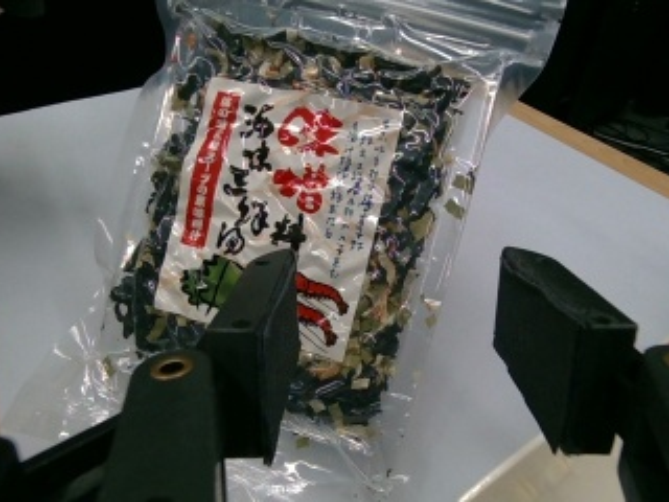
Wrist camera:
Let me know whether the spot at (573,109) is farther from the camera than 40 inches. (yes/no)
Yes.
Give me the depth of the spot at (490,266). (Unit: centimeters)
32.7 centimeters.
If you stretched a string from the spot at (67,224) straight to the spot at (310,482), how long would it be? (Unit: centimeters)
27.7 centimeters.
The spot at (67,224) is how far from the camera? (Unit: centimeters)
36.0 centimeters.
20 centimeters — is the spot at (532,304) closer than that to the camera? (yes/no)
Yes.
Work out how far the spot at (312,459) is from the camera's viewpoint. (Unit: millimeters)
214 millimeters.
